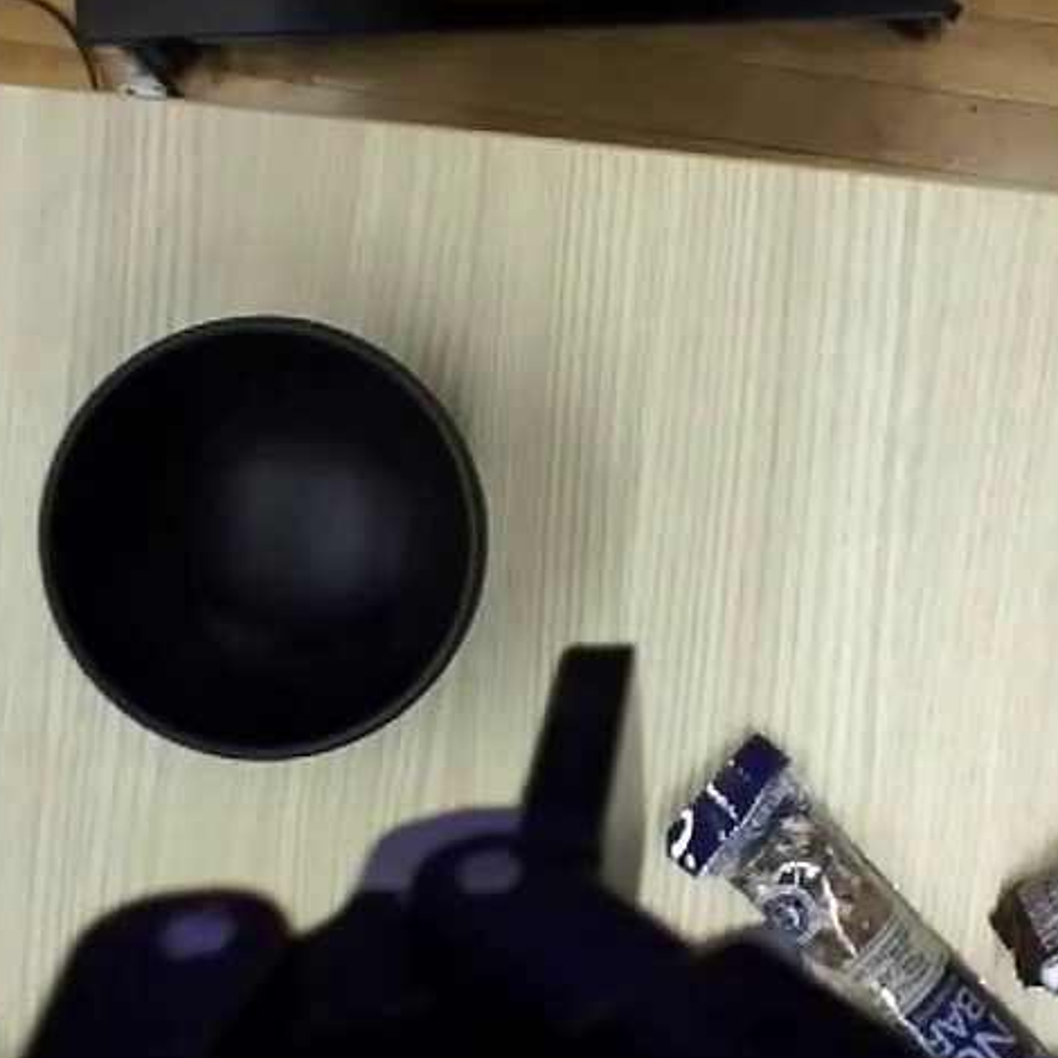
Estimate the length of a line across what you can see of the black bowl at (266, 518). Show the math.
Actual size ≈ 12.2 cm
Edge pixels: (263, 318), (263, 757)
Apparent size = 757 - 318 = 439 px
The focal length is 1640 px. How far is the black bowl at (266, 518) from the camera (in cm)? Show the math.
Depth = focal length × actual size / apparent size = 1640 × 12.2 / 439 = 45.6 cm
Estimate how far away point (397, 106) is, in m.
1.210
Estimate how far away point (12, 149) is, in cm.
50.8
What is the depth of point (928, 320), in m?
0.516
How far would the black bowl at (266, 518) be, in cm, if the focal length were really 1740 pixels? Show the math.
Depth = focal length × actual size / apparent size = 1740 × 12.2 / 439 = 48.4 cm
